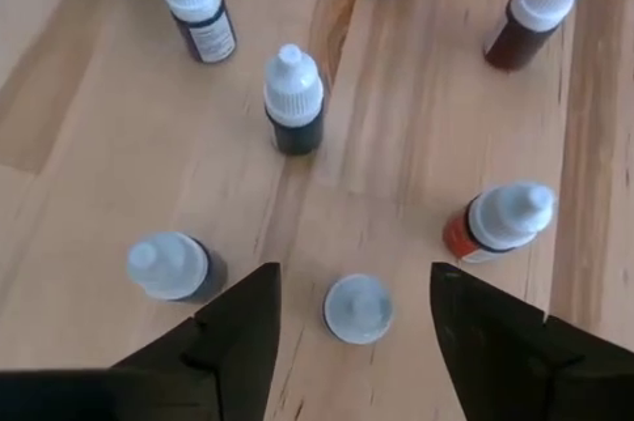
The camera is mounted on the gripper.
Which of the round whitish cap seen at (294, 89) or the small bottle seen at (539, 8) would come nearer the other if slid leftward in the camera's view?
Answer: the small bottle
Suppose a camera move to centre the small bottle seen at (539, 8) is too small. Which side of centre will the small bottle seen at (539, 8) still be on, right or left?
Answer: right
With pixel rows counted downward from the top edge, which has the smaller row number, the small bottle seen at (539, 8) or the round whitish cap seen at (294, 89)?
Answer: the small bottle
